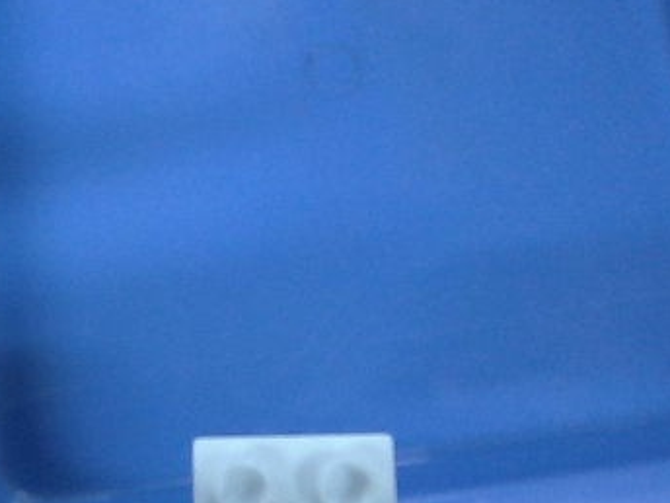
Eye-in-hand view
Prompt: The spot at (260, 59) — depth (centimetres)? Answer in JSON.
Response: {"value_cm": 24.0}

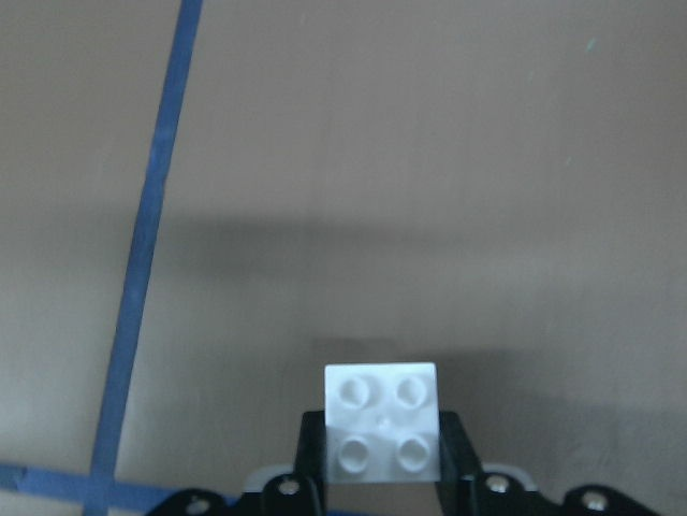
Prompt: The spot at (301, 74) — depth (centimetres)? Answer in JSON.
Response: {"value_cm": 20.9}

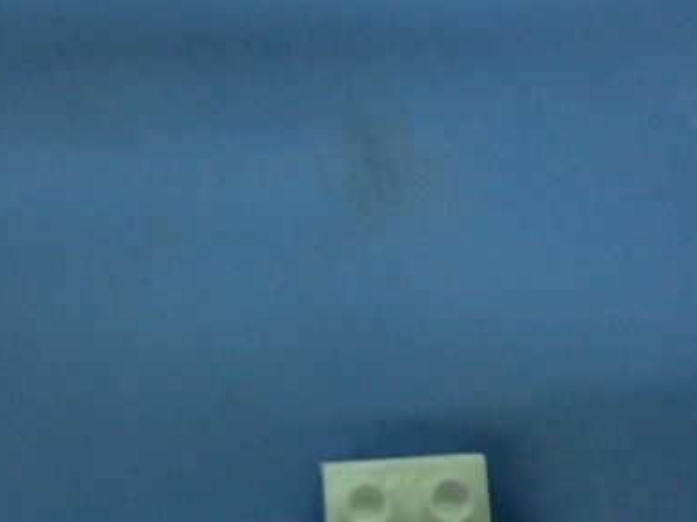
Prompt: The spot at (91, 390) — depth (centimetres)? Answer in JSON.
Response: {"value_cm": 19.0}

